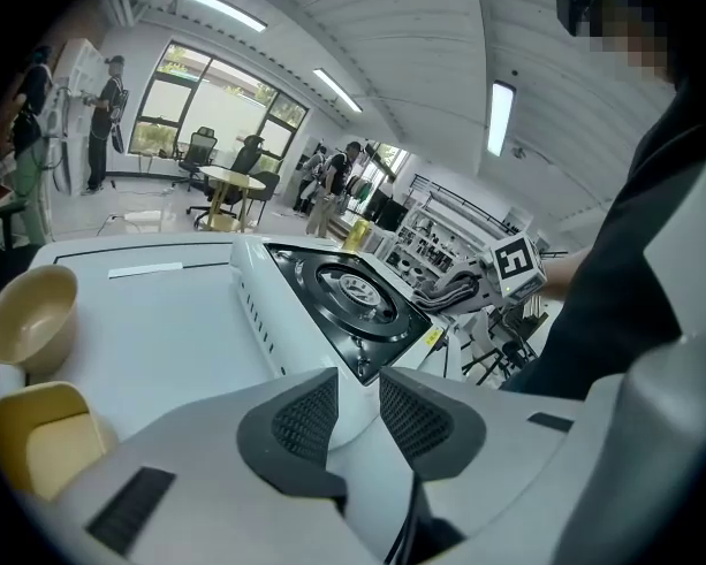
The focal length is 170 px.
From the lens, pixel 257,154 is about 1.7 meters away.
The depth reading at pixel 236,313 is 0.2 meters.
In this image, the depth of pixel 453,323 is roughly 3.2 meters.
